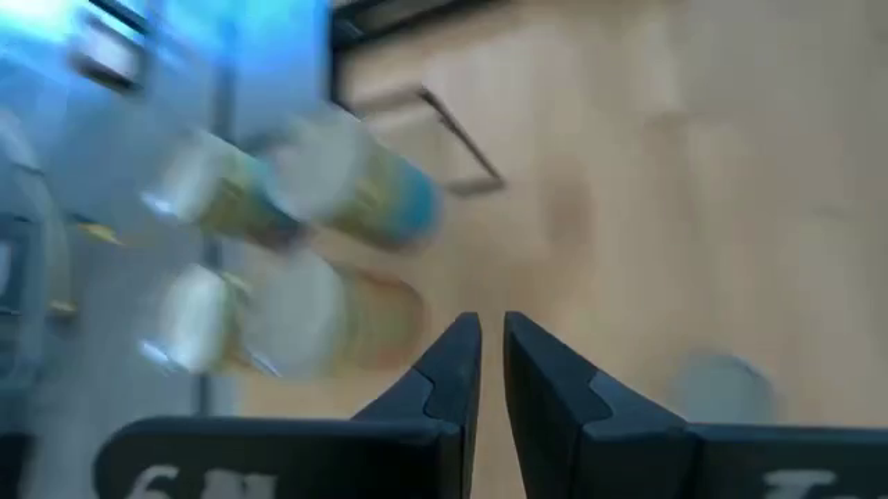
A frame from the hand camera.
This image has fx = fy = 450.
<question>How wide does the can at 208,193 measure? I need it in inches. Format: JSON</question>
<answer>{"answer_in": 2.3}</answer>
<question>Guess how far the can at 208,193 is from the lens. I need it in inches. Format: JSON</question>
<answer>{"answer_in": 11.6}</answer>
